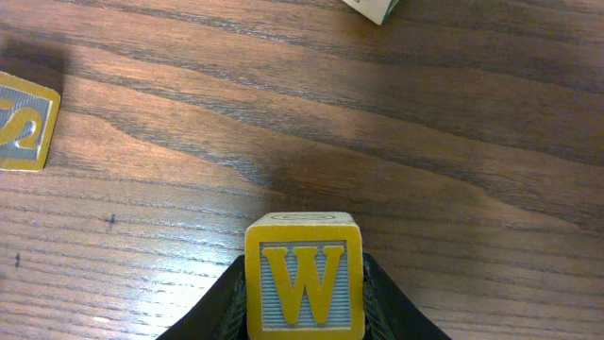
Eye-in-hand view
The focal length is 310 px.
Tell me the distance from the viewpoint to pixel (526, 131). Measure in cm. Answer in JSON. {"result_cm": 10.6}
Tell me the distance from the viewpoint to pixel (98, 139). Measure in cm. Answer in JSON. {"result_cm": 11.2}
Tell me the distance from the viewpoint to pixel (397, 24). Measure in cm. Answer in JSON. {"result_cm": 10.9}
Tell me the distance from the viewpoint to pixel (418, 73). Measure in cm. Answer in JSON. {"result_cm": 10.8}
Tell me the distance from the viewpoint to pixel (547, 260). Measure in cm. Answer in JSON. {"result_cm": 10.4}
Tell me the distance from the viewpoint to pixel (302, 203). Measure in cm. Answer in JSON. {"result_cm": 10.8}
